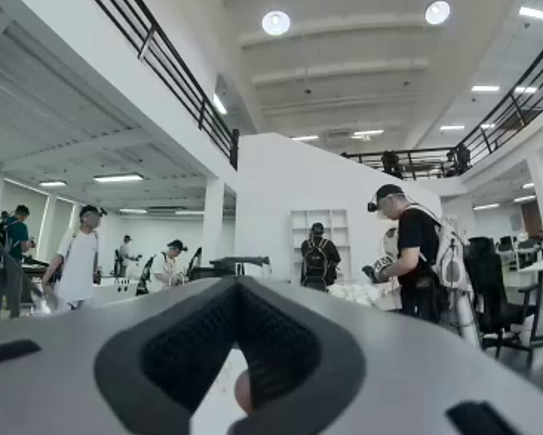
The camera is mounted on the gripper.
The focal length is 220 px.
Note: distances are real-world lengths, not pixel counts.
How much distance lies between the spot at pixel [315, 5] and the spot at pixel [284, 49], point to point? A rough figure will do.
~5 ft

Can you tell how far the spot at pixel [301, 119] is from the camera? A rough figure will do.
~28 ft

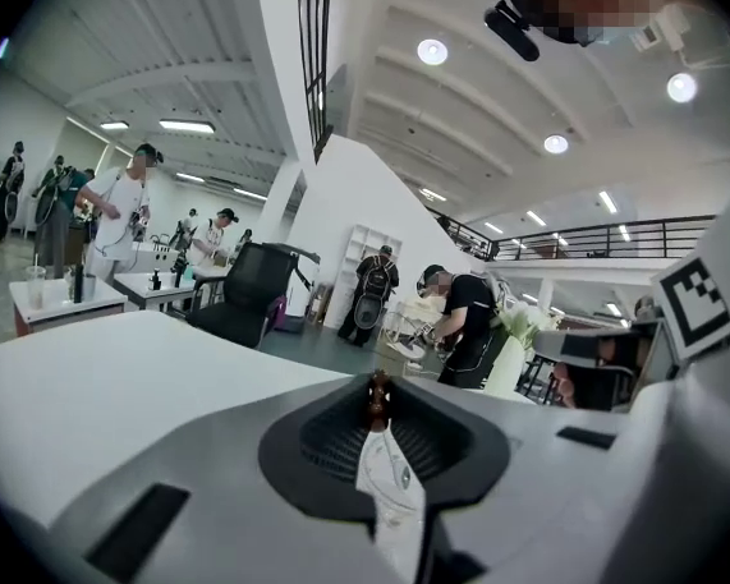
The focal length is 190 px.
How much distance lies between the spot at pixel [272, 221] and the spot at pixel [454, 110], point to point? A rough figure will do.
~20 ft

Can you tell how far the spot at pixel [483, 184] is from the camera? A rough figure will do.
~22 ft

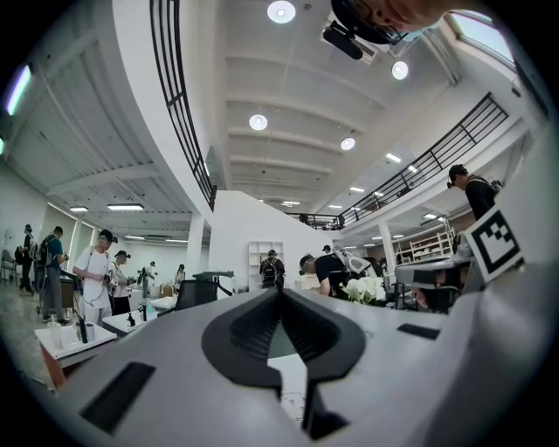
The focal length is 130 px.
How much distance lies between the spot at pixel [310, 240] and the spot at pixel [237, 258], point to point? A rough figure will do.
~8 ft

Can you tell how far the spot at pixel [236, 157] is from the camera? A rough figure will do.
~20 ft

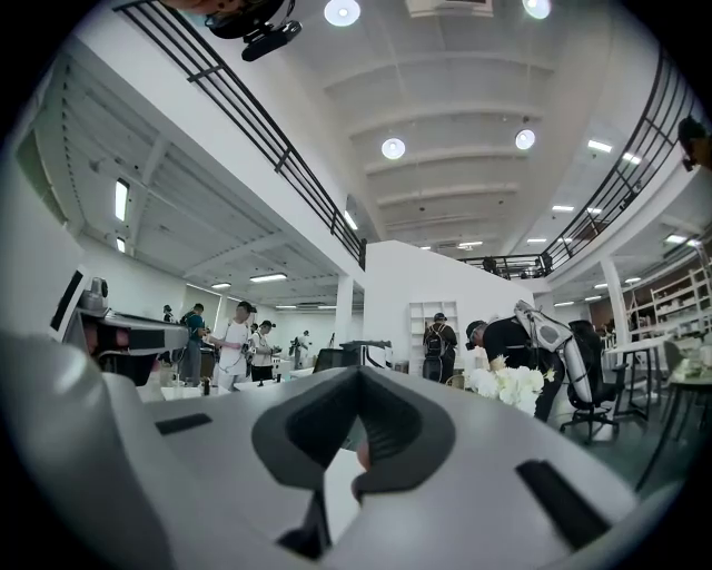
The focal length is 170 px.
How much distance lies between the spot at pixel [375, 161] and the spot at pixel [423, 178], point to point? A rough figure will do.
~6 ft

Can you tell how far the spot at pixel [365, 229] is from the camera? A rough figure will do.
~23 ft

